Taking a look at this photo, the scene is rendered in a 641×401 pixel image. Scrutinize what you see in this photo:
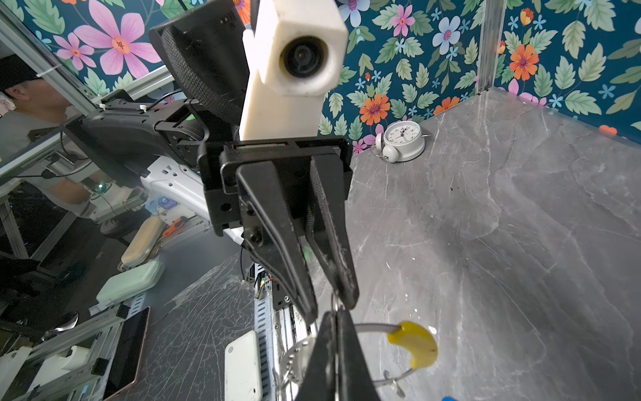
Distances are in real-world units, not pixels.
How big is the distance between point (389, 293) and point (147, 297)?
2.135 ft

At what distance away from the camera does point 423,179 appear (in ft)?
1.874

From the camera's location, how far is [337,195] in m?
0.130

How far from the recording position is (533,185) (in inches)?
18.30

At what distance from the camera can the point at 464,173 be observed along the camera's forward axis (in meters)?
0.541

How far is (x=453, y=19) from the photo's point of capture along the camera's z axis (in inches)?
25.02

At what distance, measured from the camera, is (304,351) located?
6.9cm

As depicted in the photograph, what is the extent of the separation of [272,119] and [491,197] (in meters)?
0.502

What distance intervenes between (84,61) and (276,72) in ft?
2.186

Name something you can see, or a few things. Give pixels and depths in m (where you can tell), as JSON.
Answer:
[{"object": "round white alarm clock", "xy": [402, 139], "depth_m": 0.624}, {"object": "small split ring", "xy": [335, 301]}]

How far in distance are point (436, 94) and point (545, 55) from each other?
0.883 feet

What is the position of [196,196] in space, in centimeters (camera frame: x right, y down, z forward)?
(-23.9, 0.5, 38.4)

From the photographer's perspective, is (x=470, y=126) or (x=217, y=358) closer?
(x=217, y=358)

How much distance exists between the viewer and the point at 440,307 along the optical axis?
1.254ft

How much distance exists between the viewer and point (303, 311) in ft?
0.331

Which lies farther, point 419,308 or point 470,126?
point 470,126

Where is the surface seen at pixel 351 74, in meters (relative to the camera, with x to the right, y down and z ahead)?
(0.043, -0.322, 0.650)

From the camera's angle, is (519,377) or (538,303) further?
(538,303)
